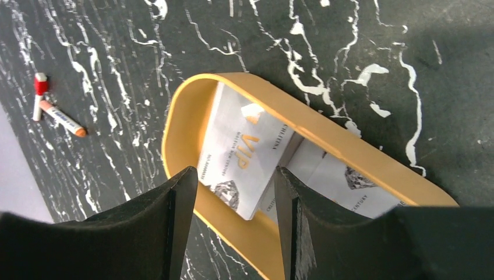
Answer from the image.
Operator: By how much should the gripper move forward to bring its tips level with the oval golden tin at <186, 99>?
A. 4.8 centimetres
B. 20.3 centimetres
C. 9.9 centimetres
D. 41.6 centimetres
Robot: A. 4.8 centimetres
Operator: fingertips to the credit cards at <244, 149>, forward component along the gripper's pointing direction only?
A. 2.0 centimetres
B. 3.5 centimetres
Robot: A. 2.0 centimetres
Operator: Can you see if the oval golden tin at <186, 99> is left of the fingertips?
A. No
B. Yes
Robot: B. Yes
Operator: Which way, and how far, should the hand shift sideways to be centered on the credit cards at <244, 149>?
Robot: right: 0.7 centimetres
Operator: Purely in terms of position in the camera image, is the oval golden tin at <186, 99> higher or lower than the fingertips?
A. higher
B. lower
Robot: A. higher
